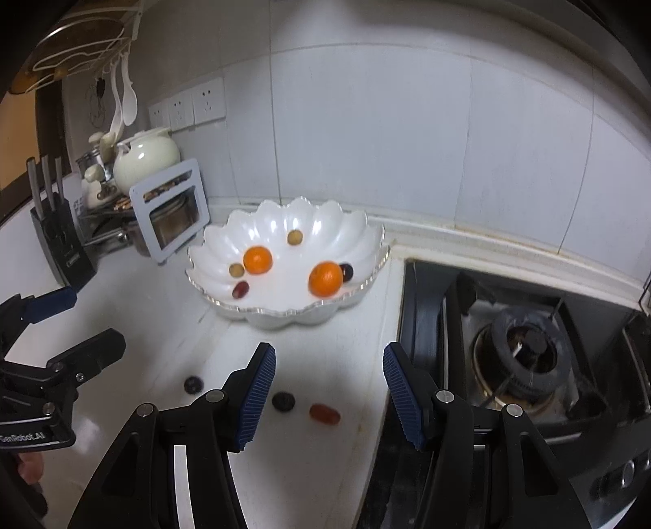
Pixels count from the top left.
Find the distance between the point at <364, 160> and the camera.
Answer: Approximately 391 millimetres.
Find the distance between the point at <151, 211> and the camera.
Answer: Approximately 377 millimetres.
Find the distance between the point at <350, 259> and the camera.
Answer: Approximately 391 millimetres.
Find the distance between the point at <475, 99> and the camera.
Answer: Approximately 263 millimetres.
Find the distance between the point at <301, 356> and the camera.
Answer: Approximately 271 millimetres.
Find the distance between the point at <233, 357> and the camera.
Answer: Approximately 268 millimetres.
